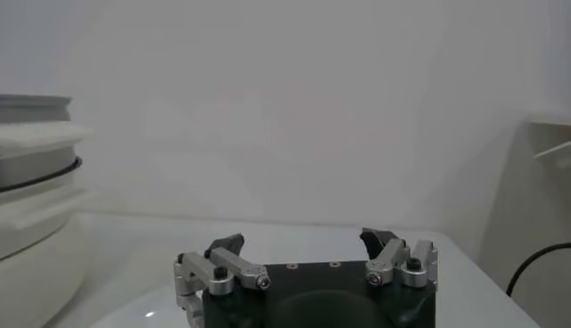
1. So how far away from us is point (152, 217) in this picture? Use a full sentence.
The depth of point (152, 217) is 58.3 cm.
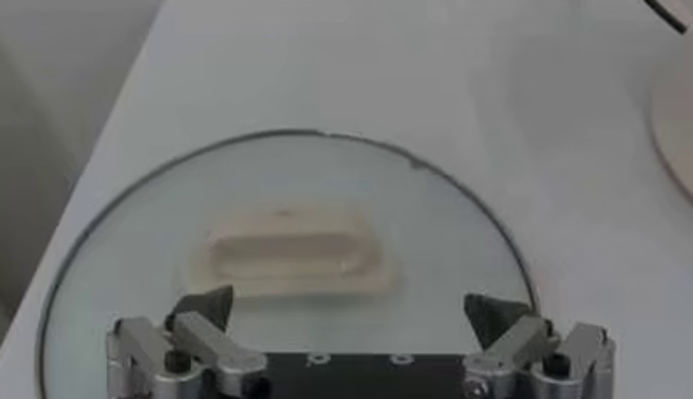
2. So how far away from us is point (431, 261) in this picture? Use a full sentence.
The depth of point (431, 261) is 35.7 cm.
